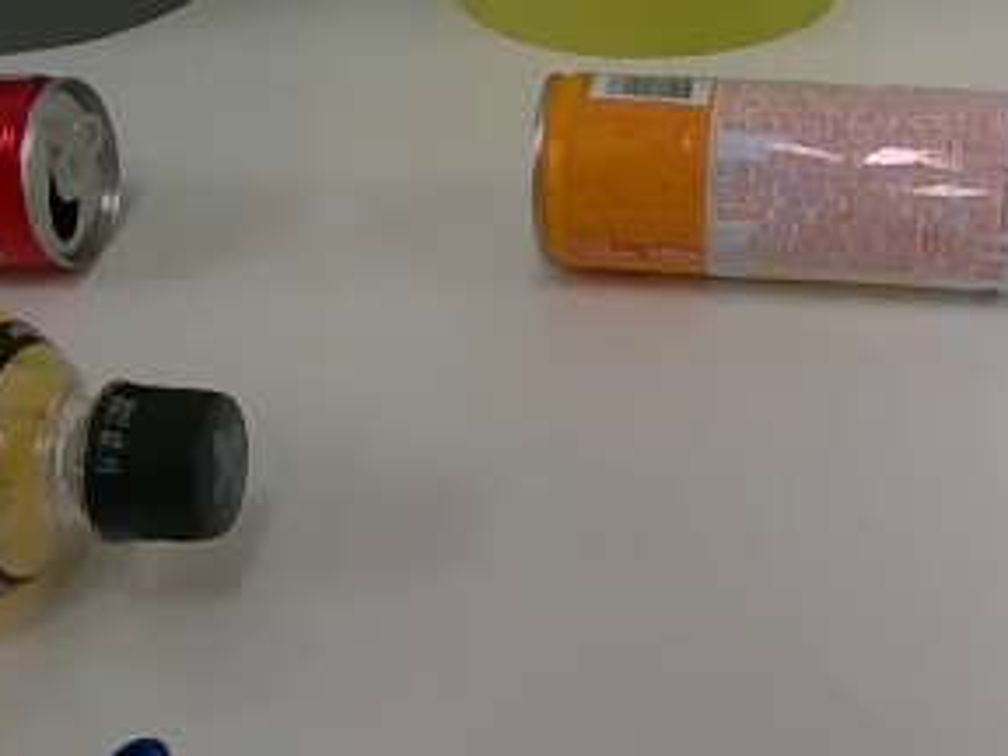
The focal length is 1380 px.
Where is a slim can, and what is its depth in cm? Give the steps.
Position in the image: (603, 173)
Edge pixels: (790, 277), (801, 85)
Apparent size = √((801 − 790)² + (277 − 85)²) = 192 px
Physical size ≈ 5.0 cm
Depth = focal length × physical size ÷ apparent size = 1380 × 5.0 ÷ 192 = 35.9 cm
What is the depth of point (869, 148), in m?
0.35
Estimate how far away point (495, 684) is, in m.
0.27
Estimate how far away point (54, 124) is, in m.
0.37
